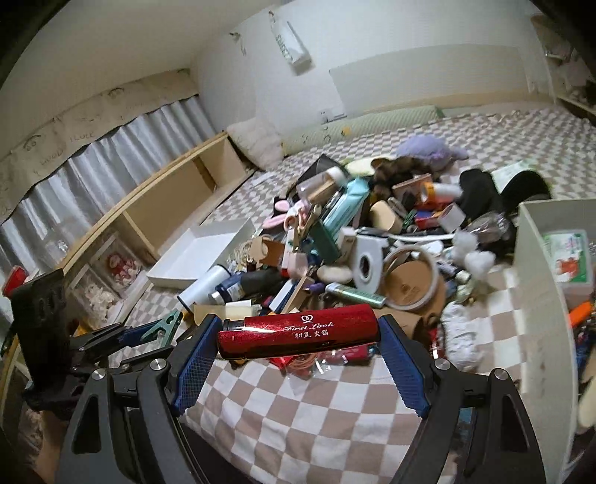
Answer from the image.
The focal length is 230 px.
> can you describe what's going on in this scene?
a gripper is holding up a shiny red tube with white lettering in front of a bed. behind it, a big messy pile of small household bits like tape rolls, bottles and tubes is heaped on a checked cover. there are also shelves and a curtain on the left and an open white container on the right.
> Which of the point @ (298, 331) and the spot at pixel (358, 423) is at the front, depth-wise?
The point @ (298, 331).
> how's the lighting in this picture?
fairly bright indoors, dark at the corners
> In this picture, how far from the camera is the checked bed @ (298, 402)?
24.6 cm.
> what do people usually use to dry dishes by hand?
a tea towel
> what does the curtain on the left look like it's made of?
it looks like a light, pleated fabric.
